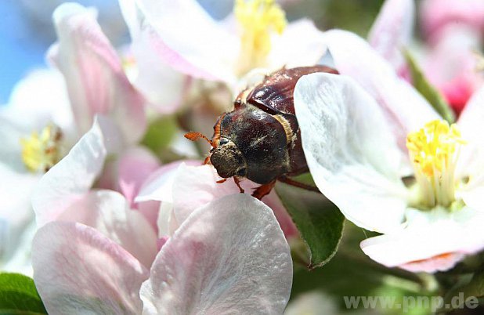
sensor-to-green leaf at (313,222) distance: 14 cm
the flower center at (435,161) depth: 15 cm
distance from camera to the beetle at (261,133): 13 cm
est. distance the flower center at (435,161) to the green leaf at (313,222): 2 cm
